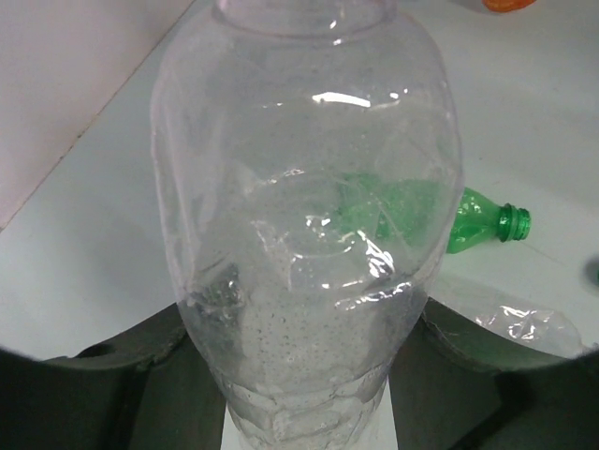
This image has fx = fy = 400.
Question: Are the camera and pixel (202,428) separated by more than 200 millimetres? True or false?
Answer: false

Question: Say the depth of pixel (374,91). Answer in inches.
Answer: 18.1 inches

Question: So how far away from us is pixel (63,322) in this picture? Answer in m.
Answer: 0.473 metres

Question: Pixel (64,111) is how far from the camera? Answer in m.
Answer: 0.589 metres

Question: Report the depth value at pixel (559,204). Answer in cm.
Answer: 32.7 centimetres

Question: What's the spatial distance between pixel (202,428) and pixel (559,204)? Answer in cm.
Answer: 34.1 centimetres

